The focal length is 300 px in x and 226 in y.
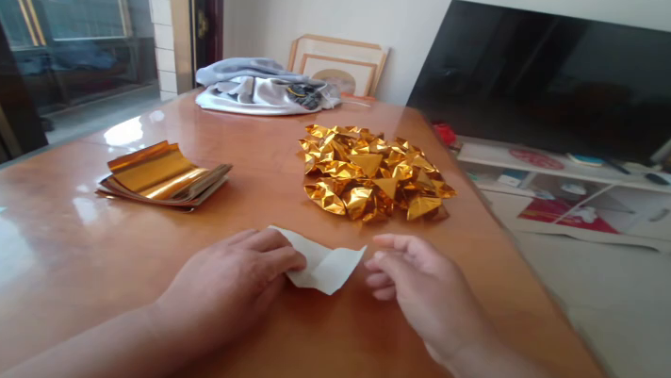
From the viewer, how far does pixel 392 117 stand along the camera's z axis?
4.644ft

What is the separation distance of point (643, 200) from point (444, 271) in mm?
1954

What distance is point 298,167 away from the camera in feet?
1.94

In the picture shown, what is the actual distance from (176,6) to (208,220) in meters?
1.29

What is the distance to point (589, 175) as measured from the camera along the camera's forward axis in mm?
1492

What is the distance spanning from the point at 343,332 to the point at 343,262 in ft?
0.29

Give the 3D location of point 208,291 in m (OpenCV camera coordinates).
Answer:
(-0.098, 0.102, 0.252)

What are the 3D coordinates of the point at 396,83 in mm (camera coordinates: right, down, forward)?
(301, -699, 1404)

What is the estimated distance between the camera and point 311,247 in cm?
41.0

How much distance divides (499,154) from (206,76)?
140.6 centimetres

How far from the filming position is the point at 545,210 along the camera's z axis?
1.84m

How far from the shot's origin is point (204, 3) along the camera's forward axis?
1.03 metres

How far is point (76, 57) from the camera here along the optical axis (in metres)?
0.91

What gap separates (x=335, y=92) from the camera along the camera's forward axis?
3.516 ft

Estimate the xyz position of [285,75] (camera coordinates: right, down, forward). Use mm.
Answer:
(-164, -499, 911)

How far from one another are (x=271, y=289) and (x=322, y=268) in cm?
6.9

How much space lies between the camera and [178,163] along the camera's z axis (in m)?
0.47
